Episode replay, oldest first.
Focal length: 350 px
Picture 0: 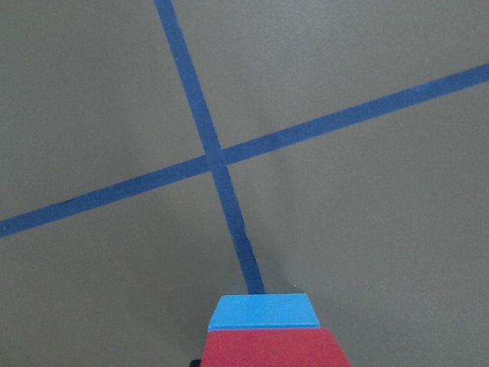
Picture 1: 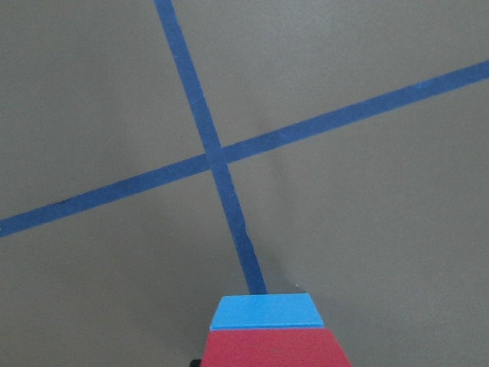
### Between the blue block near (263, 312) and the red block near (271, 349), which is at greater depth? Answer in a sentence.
The blue block lies farther out.

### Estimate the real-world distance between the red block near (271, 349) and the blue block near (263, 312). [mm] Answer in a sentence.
It's about 39 millimeters.

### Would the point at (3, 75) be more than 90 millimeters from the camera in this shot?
yes

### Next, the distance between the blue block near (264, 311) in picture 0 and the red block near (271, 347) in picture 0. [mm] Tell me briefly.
About 40 millimeters.

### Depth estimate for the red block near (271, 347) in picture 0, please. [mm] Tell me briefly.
About 135 millimeters.

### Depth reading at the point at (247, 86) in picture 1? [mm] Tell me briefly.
Somewhere near 210 millimeters.

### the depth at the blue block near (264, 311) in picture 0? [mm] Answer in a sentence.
The camera is 175 millimeters from the blue block near (264, 311) in picture 0.

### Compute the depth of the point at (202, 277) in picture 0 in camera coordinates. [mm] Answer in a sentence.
I'd estimate 211 millimeters.

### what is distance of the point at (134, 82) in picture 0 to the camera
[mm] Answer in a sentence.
I'd estimate 217 millimeters.

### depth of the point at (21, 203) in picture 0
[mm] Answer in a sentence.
The point at (21, 203) in picture 0 sits about 219 millimeters away.

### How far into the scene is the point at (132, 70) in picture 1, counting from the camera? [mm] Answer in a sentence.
I'd say 213 millimeters.

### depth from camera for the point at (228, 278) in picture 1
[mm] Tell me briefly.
Depth: 207 millimeters.

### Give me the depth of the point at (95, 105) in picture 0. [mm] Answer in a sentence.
It's about 218 millimeters away.

